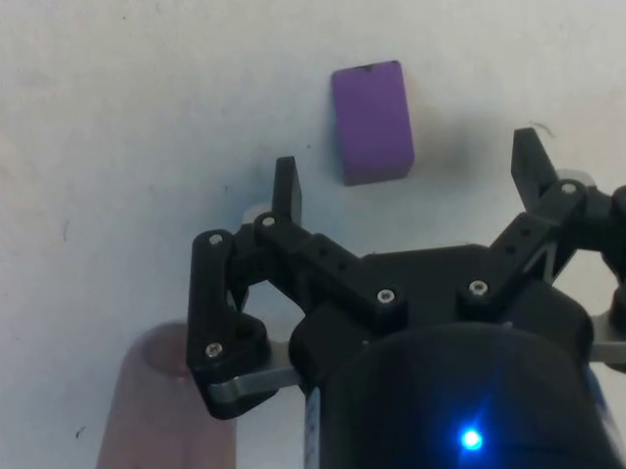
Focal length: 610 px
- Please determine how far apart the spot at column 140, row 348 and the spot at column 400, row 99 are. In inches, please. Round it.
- 8 in
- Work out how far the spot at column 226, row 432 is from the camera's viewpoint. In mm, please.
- 308 mm
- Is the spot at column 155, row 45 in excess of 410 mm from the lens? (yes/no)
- No
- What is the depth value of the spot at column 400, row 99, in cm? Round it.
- 25 cm
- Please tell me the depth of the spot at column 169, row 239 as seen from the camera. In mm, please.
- 303 mm
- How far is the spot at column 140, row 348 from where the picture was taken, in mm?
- 345 mm
